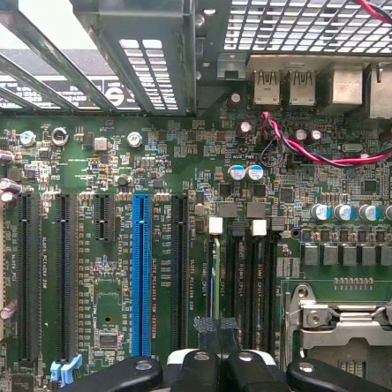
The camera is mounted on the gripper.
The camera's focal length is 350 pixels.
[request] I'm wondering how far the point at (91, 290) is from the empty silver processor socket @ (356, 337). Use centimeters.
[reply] 14.8 cm.
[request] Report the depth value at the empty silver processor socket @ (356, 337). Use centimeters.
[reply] 18.7 cm.
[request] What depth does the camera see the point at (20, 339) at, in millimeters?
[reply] 185 mm.
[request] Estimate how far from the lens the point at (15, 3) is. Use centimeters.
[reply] 8.3 cm.
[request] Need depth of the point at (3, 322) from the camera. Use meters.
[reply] 0.191 m.
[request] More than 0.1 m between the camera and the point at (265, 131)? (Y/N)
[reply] Y.
